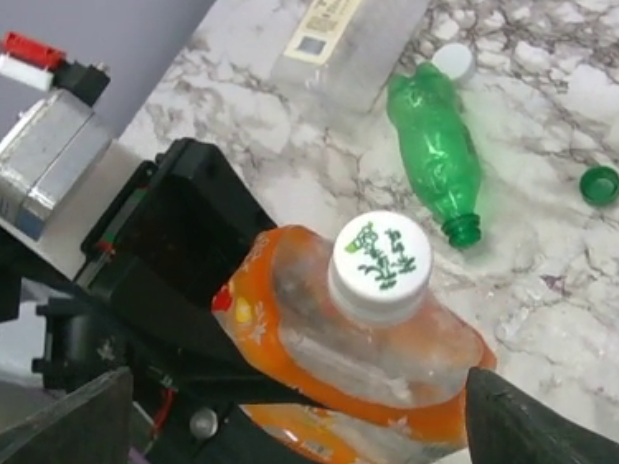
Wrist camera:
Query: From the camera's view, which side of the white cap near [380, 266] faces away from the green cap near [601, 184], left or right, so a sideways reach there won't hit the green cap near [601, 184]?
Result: Left.
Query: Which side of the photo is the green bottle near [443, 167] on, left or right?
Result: Right.
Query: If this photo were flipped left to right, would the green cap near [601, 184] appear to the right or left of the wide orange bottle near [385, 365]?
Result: Left.
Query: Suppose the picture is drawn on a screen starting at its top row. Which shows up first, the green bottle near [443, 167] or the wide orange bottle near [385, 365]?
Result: The green bottle.
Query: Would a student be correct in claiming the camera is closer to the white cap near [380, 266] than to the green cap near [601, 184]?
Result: Yes.
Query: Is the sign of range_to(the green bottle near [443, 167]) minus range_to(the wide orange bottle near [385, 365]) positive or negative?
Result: Positive.
